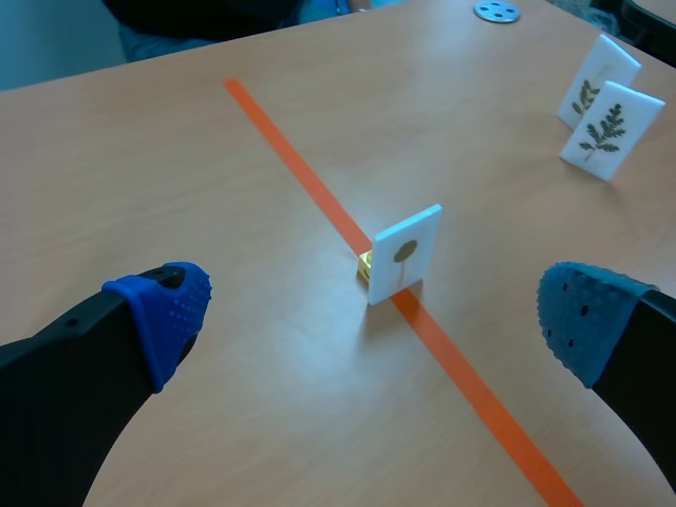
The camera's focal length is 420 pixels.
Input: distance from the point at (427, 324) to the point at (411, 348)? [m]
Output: 0.024 m.
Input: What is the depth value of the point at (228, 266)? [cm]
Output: 34.6 cm.
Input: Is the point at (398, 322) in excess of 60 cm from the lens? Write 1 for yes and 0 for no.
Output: 0
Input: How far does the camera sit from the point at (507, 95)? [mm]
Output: 510 mm.
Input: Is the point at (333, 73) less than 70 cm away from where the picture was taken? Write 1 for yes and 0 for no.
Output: 1
